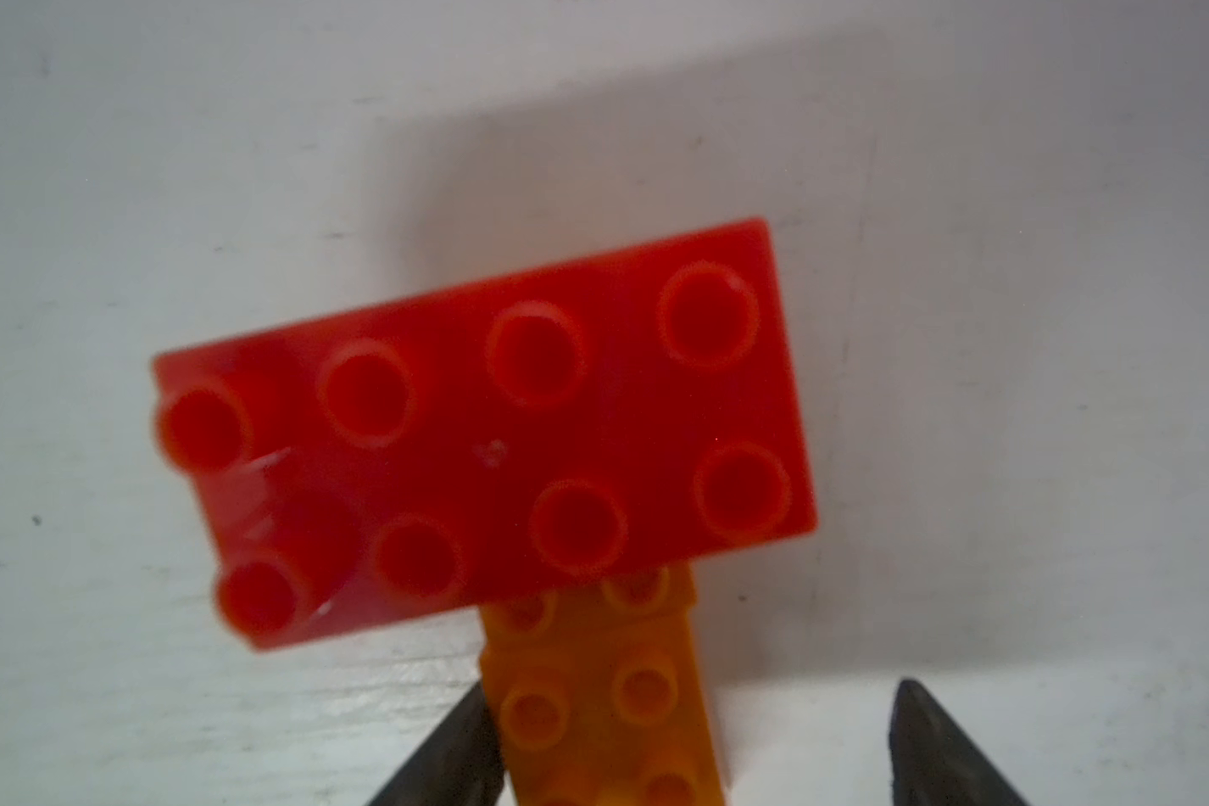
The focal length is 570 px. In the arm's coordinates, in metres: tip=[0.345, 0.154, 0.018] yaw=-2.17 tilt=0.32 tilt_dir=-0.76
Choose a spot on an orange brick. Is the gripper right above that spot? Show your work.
Orange brick: at (617, 728)
Spot straight below the gripper: (690, 712)
Error right in the image ≈ -0.011 m
Error up in the image ≈ 0.007 m, after correcting for the viewing angle (in raw pixels, the point is below the landing spot)
Image right, in the arm's axes = (cos(yaw), sin(yaw)) = (cos(-2.17), sin(-2.17)) = (-0.564, -0.826)
Image up, in the arm's axes = (-sin(yaw), cos(yaw)) = (0.826, -0.564)
Move = error right × image right + error up × image up = -0.011 × (-0.564, -0.826) + 0.007 × (0.826, -0.564) = (0.012, 0.005) m
Target = tip + move = (0.345, 0.154) + (0.012, 0.005) = (0.357, 0.159) m
Length of the move = √(0.012² + 0.005²) = 0.013 m
Lined up (within 0.02 m)? 0.013 < 0.02, so yes
